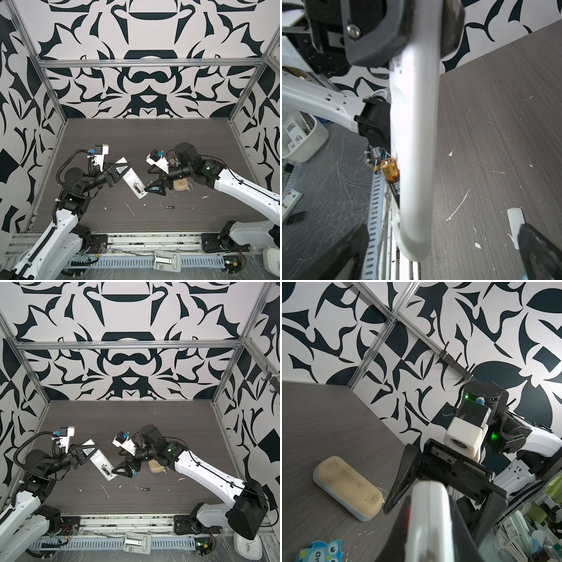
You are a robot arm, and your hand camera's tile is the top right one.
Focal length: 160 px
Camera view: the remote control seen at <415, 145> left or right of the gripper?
left

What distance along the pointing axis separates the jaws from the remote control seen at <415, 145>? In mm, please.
14 mm

